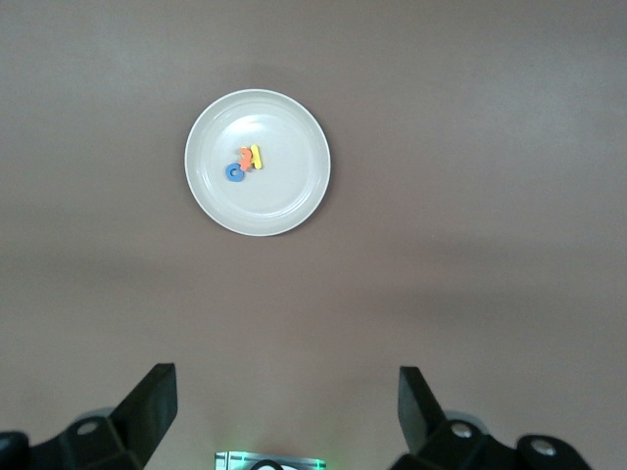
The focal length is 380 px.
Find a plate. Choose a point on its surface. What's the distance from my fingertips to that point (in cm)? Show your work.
Where the fingertips would meet: at (291, 374), depth ≈ 16.4 cm
Plate: at (266, 200), depth ≈ 54.9 cm
Forward = object depth - fingertip depth = 54.9 - 16.4 = 38.5 cm
Right of the fingertips ≈ -6.0 cm
Down from the fingertips ≈ -11.2 cm
Distance = sqrt(forward^2 + right^2 + down^2) = sqrt(38.5^2 + (-6.0)^2 + (-11.2)^2) = 40.5 cm
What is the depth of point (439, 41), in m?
0.501
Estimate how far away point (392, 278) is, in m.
0.585
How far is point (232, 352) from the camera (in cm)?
61.9
